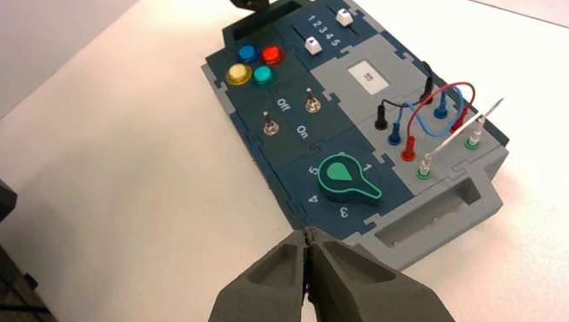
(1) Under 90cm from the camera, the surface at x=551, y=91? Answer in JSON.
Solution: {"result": true}
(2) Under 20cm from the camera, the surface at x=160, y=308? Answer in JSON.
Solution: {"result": false}
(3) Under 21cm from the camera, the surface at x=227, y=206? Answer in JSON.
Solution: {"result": false}
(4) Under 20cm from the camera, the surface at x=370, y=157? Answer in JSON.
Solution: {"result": false}
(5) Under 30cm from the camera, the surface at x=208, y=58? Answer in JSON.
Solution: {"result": false}
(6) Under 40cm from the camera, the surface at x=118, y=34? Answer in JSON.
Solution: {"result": false}
